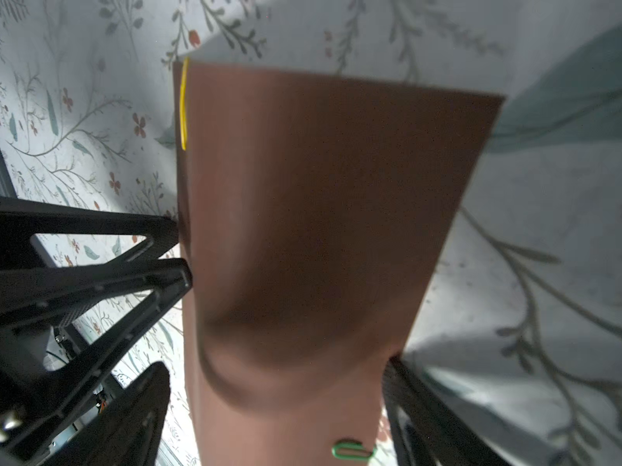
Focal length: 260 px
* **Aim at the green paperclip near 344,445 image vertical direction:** Down
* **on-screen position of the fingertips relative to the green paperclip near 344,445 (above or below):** Above
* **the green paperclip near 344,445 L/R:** Right
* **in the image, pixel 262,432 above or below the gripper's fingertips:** Below
